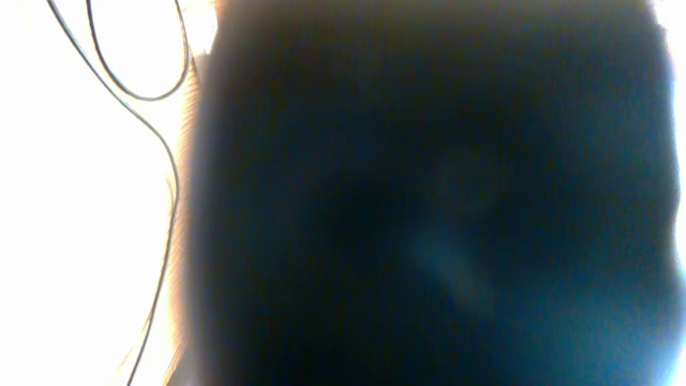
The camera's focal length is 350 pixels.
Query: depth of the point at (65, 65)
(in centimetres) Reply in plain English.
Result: About 30.1 cm.
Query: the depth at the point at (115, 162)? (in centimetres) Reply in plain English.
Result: Around 36.1 cm.
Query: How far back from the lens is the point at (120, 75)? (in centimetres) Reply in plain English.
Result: I'd estimate 36.3 cm.
